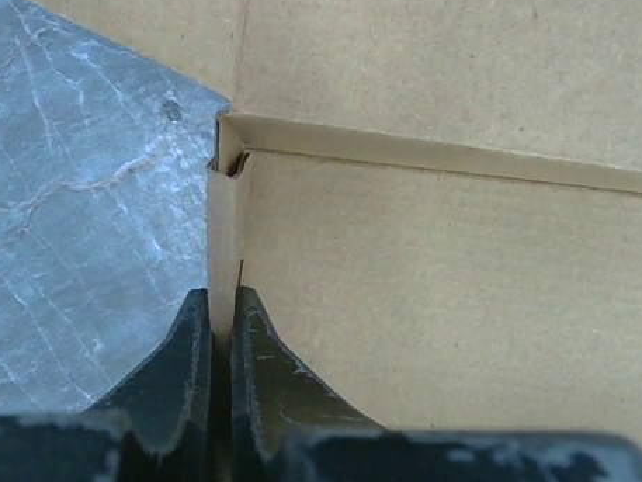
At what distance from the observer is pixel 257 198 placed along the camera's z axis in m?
0.156

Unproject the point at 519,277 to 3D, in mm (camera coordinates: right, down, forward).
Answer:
(49, 9, 163)

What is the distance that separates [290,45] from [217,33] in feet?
0.059

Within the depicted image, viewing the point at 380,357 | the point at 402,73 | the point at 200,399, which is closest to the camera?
the point at 200,399

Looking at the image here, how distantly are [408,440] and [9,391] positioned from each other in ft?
0.580

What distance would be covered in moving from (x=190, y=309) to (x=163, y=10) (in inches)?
2.91

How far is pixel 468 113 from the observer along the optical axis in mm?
150

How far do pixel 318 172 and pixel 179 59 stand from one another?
0.146 ft

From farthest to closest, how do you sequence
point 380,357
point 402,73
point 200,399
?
point 380,357, point 402,73, point 200,399

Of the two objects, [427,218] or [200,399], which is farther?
[427,218]

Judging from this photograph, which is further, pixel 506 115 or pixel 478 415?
pixel 478 415

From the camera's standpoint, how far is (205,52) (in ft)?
0.478

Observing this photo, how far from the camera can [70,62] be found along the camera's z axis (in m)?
0.148

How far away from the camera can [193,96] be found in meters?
0.150

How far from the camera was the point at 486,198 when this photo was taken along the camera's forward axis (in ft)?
0.516

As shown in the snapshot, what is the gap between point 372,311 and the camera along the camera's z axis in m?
0.164

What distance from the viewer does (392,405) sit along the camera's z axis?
6.75 inches

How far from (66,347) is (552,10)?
154 mm

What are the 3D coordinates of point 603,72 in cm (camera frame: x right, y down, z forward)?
(6.4, -3.9, 14.8)

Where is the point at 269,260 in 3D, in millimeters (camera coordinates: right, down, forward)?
(-14, 5, 160)

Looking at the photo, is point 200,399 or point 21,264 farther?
point 21,264

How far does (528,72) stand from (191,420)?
0.380 feet

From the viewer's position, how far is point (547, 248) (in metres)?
0.161
